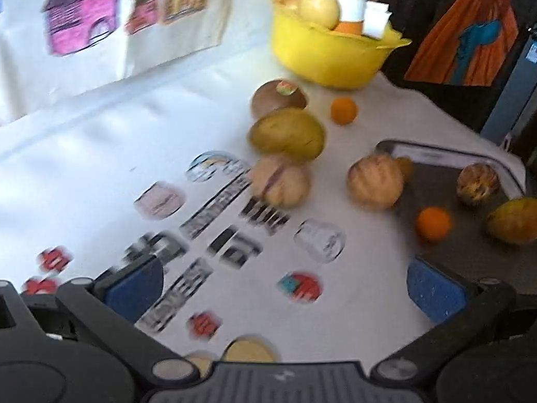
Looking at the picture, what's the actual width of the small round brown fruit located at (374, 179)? about 5.2 centimetres
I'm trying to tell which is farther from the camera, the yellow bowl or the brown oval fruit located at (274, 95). the yellow bowl
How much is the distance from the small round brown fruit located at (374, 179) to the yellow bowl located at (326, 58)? about 22.1 centimetres
